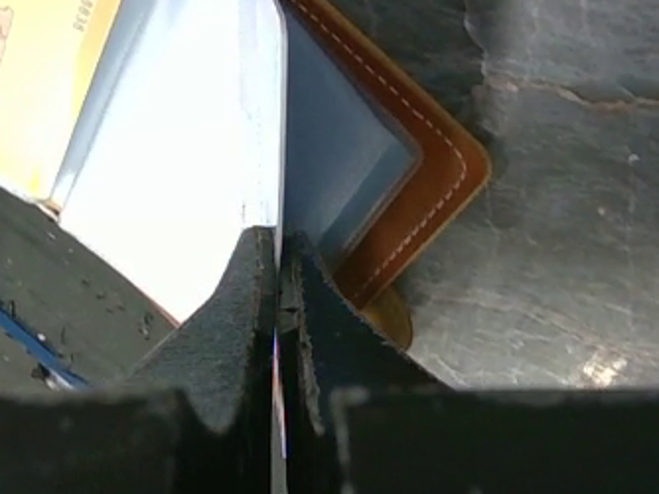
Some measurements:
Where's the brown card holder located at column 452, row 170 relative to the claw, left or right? right
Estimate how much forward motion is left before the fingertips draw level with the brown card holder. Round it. about 1 cm
